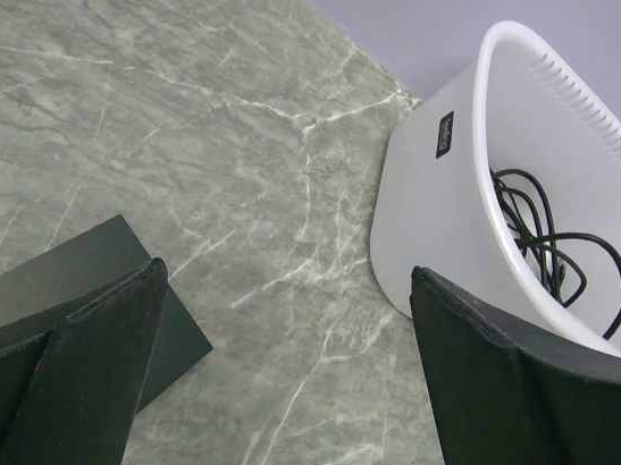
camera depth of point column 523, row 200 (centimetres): 54.8
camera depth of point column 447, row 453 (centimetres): 11.3
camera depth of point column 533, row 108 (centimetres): 46.3
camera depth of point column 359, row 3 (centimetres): 46.3
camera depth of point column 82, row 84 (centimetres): 29.9
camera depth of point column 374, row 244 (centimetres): 39.4
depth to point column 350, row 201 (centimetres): 41.4
